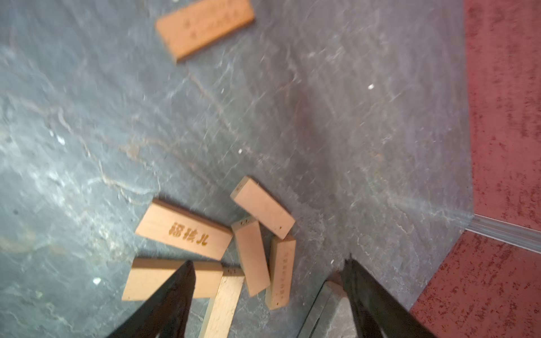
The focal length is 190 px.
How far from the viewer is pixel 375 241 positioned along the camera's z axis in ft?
1.032

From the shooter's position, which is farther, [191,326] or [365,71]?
[365,71]

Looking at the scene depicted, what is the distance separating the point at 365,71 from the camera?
25.1 cm

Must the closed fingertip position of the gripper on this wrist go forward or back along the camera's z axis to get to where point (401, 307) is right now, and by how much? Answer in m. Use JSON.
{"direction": "back", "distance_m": 0.029}

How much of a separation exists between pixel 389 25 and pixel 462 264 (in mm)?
553

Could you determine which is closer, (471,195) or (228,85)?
(228,85)

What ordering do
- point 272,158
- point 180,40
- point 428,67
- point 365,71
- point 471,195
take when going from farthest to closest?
point 471,195, point 428,67, point 365,71, point 272,158, point 180,40

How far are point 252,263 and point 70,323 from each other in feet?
0.467

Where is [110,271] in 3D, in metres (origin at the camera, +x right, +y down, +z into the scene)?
(-0.124, 0.078, 0.150)

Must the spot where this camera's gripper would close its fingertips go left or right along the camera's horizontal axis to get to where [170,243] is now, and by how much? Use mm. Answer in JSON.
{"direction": "left", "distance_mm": 79}

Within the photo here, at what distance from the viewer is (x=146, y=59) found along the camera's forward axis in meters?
0.143

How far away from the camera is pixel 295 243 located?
21.7 centimetres

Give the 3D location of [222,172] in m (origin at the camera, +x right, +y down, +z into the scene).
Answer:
(-0.043, 0.006, 0.180)

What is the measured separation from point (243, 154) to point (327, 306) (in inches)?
8.40

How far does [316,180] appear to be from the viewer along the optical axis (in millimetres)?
238

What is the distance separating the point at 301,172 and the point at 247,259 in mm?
107

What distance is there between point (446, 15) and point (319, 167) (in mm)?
350

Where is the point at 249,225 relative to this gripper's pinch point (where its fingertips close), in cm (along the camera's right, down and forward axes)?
(-1.8, 0.3, 9.0)

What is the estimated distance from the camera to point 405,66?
28.9 centimetres

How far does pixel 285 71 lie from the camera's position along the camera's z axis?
0.197 meters

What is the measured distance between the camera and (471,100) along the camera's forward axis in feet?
1.331

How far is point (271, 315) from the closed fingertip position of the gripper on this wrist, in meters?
0.183

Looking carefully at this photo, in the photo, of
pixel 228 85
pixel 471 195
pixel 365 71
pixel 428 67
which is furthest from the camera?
pixel 471 195

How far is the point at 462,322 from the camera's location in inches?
15.27

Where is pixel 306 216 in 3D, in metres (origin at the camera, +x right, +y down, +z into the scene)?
(0.048, 0.059, 0.238)

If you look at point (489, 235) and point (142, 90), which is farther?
point (489, 235)

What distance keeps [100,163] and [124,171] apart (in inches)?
0.59
